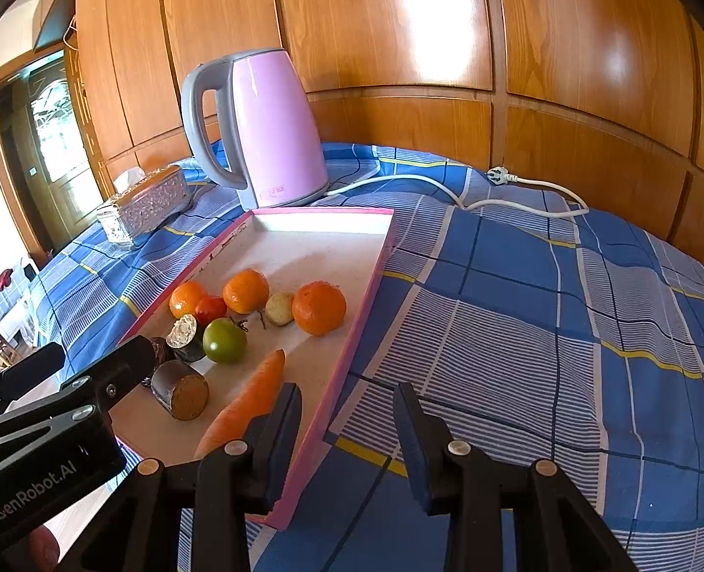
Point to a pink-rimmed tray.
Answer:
(353, 321)

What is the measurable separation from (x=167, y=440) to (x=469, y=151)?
0.554 metres

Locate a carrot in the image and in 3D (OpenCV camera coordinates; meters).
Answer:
(251,403), at (-0.057, 0.065, 0.153)

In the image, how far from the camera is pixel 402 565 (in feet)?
0.322

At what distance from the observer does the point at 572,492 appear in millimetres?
48

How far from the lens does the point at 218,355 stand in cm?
19.4

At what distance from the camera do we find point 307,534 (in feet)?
0.379

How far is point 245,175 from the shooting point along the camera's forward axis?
37.5cm

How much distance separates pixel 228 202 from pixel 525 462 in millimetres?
547

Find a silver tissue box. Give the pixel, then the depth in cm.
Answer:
[144, 203], 43.0 cm

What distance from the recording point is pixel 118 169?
3.078 ft

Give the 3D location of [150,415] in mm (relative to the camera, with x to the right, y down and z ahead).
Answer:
(-151, 94, 172)

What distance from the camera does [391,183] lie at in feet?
1.476

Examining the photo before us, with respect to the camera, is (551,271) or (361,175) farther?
(361,175)

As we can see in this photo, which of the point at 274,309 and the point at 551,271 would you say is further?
the point at 551,271

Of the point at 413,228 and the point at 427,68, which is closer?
the point at 413,228

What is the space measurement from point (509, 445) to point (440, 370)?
71 mm

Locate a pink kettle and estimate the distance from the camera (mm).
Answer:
(265, 130), 345 mm

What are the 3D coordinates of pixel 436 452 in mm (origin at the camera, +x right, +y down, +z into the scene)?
(24, 46, 73)

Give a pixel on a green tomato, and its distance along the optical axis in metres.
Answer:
(224, 340), 0.195 metres

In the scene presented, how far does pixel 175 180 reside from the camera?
1.586ft

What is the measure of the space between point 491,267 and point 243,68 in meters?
0.380
